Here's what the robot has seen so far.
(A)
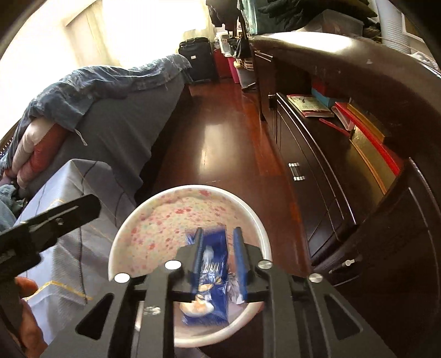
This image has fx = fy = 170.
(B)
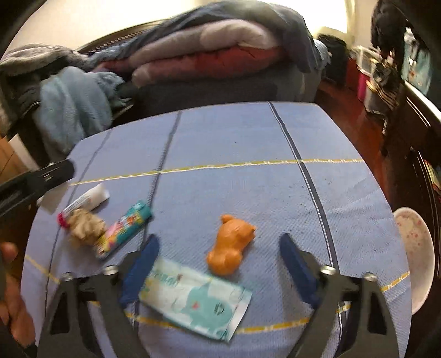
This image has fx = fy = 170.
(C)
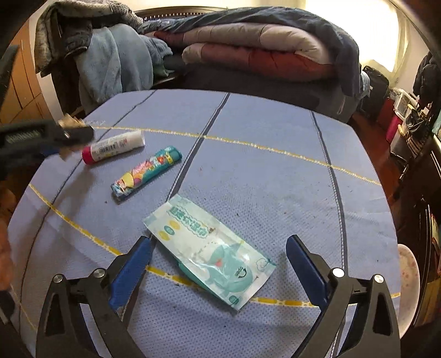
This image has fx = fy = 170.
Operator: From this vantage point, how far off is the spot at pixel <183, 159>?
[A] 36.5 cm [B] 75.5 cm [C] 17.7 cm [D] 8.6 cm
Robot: C
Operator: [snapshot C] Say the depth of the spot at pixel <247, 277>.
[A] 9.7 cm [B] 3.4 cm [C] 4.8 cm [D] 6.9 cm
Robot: A
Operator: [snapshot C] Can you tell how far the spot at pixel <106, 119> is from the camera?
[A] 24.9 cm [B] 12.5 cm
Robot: A
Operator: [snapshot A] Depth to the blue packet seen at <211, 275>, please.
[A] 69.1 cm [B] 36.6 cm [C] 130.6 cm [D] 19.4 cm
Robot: D
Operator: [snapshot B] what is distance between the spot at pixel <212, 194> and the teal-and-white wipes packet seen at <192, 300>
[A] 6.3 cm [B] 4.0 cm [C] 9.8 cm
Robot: C
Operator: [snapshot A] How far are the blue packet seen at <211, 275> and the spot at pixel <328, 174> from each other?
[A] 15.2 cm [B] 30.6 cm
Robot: B
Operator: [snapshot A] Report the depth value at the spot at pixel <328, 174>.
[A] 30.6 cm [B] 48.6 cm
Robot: A
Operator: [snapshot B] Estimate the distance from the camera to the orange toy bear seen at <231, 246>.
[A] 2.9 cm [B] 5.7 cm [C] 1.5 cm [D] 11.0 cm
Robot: D
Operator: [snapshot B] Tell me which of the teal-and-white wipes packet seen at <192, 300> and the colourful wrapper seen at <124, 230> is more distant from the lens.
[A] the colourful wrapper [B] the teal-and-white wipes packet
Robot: A
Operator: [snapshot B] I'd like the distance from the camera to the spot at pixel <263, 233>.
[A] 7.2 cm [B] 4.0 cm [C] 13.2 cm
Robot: C
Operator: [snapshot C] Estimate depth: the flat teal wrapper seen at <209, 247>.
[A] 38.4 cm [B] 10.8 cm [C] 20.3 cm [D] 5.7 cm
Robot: B
